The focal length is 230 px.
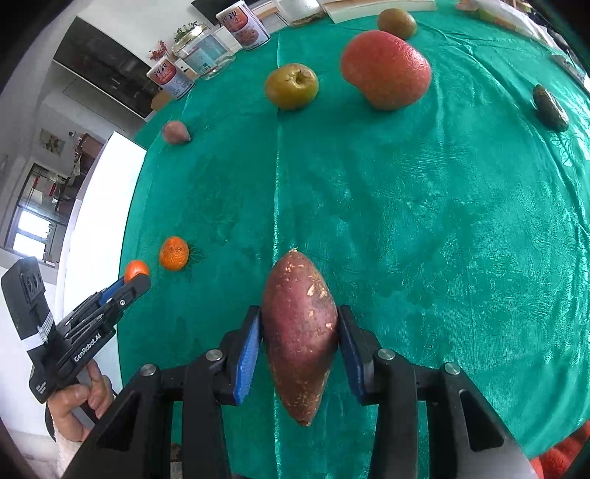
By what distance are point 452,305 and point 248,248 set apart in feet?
0.469

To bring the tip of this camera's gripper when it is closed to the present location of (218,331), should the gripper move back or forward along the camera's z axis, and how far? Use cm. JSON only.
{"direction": "forward", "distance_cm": 3.3}

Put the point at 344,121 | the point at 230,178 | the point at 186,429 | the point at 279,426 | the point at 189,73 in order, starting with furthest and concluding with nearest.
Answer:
1. the point at 189,73
2. the point at 230,178
3. the point at 344,121
4. the point at 279,426
5. the point at 186,429

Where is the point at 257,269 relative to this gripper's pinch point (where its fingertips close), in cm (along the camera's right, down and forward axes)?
(-3.1, -2.5, 3.2)

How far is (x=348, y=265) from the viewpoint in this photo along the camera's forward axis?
0.132 metres

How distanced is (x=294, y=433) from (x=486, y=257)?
0.161 metres

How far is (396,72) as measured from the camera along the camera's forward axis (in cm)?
10.0

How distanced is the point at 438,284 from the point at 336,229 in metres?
0.071

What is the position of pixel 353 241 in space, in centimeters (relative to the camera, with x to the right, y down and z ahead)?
(3.3, -0.7, 13.5)

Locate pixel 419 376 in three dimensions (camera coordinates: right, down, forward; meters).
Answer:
(0.045, 0.046, 0.067)

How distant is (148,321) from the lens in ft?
0.702

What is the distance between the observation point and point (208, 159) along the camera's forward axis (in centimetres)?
23.4

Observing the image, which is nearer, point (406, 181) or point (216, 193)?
point (406, 181)

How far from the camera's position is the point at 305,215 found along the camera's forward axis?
0.155 m

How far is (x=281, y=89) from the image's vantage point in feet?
0.532

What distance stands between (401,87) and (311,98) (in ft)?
0.309

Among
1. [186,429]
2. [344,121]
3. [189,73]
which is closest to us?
[186,429]

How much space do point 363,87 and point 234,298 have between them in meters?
0.181

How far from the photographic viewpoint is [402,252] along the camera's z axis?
120mm

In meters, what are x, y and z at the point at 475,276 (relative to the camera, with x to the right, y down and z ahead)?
(0.097, 0.013, 0.097)

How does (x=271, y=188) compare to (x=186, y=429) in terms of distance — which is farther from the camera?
(x=271, y=188)

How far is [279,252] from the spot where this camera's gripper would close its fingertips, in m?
0.048

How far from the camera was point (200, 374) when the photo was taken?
6.4 centimetres

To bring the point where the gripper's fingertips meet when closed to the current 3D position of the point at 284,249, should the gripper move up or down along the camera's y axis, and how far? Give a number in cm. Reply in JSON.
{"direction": "up", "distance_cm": 3.9}

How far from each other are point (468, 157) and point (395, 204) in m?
0.068

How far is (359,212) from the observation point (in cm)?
13.8

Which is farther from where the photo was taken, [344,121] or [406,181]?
[344,121]
